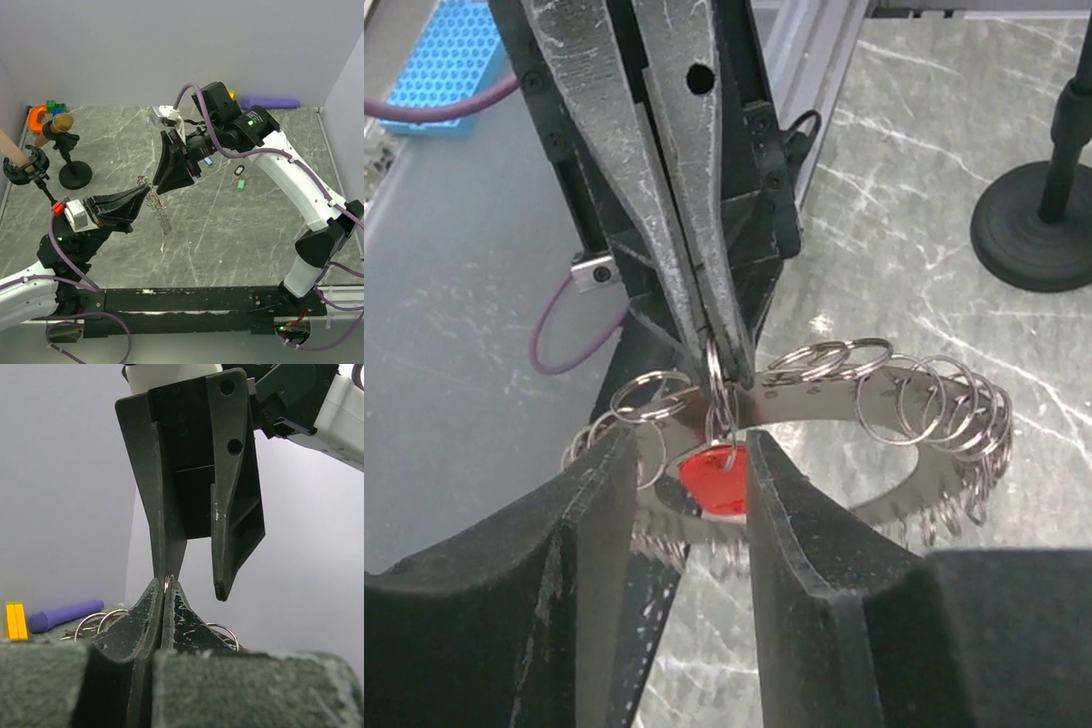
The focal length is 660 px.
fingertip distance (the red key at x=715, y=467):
3.0 cm
